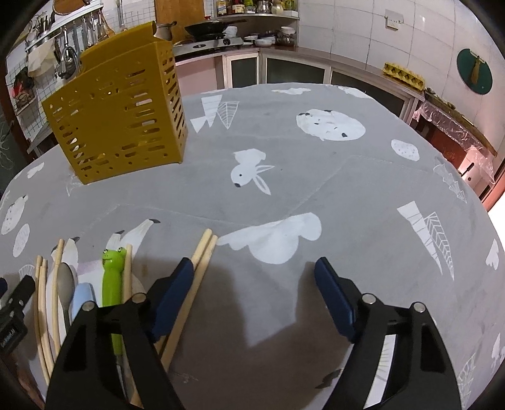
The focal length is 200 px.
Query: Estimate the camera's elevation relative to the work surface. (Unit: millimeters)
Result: 123 millimeters
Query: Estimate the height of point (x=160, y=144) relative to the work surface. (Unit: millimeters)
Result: 23 millimeters
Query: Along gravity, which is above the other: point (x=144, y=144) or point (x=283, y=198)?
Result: point (x=144, y=144)
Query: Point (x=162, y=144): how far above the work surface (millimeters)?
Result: 23 millimeters
